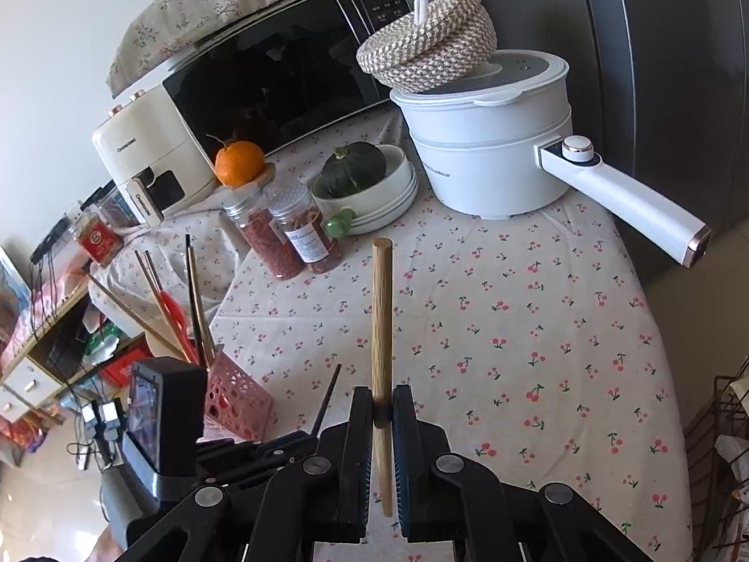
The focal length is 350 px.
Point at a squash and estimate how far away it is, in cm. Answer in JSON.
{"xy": [354, 167], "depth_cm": 46.4}
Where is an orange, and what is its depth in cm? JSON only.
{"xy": [240, 162], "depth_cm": 46.9}
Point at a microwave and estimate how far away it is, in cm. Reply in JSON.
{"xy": [278, 74], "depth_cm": 48.5}
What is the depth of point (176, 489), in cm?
14.6
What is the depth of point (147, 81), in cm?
60.8
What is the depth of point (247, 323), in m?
0.479
